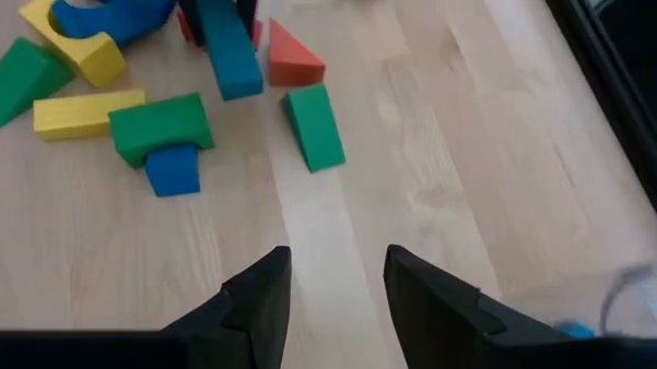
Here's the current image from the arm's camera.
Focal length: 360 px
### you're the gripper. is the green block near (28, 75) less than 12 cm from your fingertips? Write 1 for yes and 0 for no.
0

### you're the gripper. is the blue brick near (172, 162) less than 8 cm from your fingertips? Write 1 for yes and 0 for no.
0

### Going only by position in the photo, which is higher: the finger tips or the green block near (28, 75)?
the green block near (28, 75)

